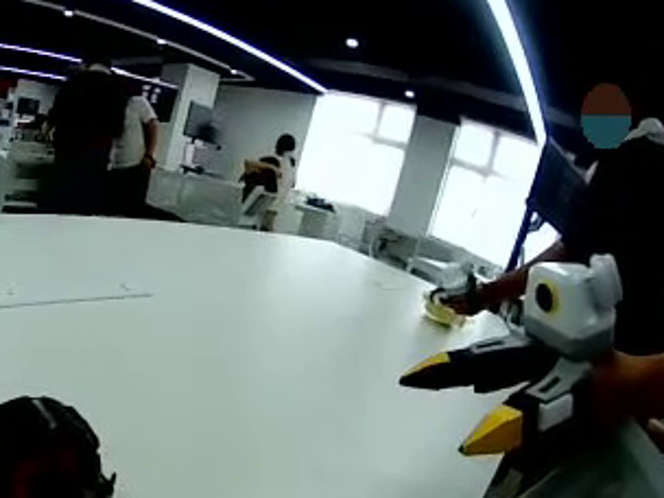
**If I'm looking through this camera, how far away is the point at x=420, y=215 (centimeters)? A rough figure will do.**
About 628 centimeters.

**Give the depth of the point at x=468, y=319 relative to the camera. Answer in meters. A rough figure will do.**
Depth: 1.51 meters.

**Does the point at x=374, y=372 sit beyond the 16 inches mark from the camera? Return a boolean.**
true

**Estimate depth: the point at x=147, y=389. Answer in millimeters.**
Its depth is about 424 millimeters.

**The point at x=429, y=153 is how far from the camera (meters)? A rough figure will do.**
Estimated at 6.32 meters.

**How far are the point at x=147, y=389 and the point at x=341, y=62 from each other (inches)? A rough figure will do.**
roughly 254 inches

